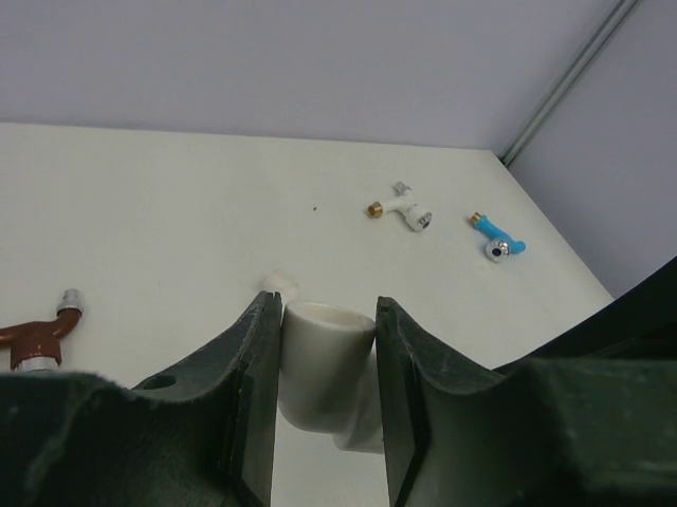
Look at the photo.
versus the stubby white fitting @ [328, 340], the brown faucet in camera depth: farther
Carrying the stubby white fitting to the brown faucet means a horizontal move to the left in the frame.
